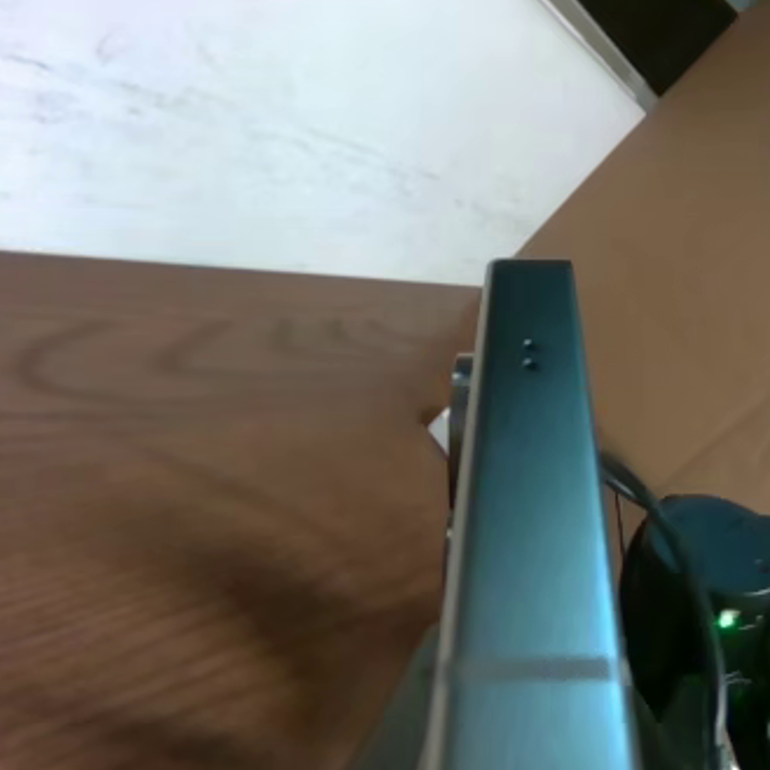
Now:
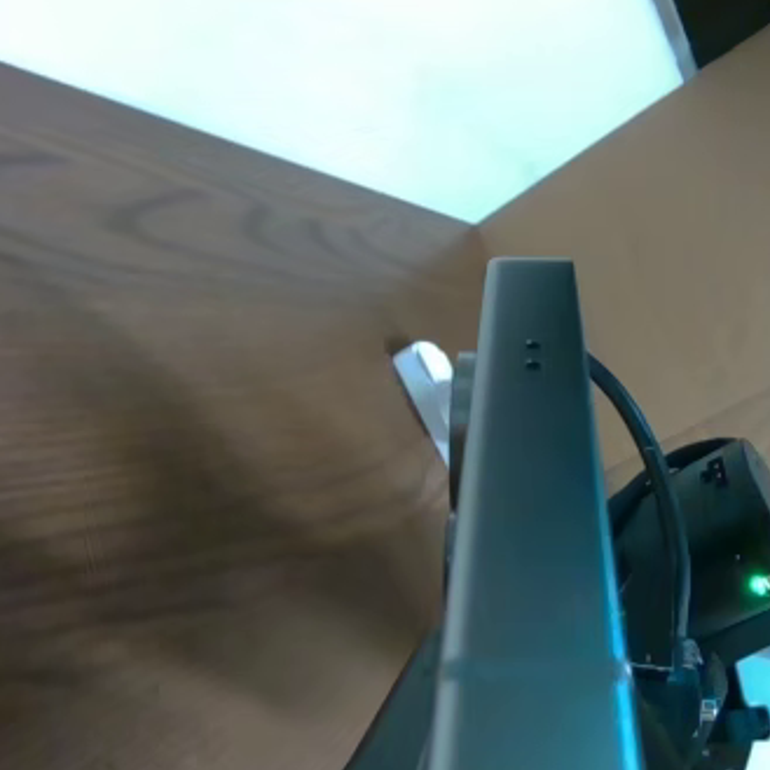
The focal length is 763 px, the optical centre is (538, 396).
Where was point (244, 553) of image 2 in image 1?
[322, 628]
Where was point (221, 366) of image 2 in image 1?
[273, 469]
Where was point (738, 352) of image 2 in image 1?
[754, 351]
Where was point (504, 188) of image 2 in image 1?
[502, 249]
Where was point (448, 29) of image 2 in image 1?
[414, 127]
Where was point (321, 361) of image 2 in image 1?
[362, 446]
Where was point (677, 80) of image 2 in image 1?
[639, 114]
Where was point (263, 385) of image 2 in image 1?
[313, 478]
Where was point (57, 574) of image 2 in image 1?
[168, 673]
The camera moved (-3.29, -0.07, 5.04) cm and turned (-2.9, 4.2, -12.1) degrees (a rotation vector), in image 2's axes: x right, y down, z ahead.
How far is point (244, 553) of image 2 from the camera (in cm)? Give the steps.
Match in image 1: (322, 628)
Lens distortion: small
With the camera's turn undone = (322, 628) rotated by (2.9, -4.2, 12.1) degrees = (223, 535)
Parallax in x = 223 − 244 = -21 px
Pixels from centre = 223 − 538 = -315 px
Depth = (focal length × move right − pixels from centre × move ahead) ÷ parallax = (763 × (-3.29) − (-315) × 5.04) ÷ (-21) = (-2510.27 − (-1587.6)) ÷ (-21) = -922.67 ÷ (-21) = 43.9 cm
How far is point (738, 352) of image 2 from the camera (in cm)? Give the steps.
Match in image 1: (754, 351)
Lens distortion: small
With the camera's turn undone = (754, 351) rotated by (2.9, -4.2, 12.1) degrees = (704, 353)
Parallax in x = 704 − 738 = -34 px
Pixels from centre = 704 − 538 = 166 px
Depth = (focal length × move right − pixels from centre × move ahead) ÷ parallax = (763 × (-3.29) − 166 × 5.04) ÷ (-34) = (-2510.27 − 836.64) ÷ (-34) = -3346.91 ÷ (-34) = 98.4 cm
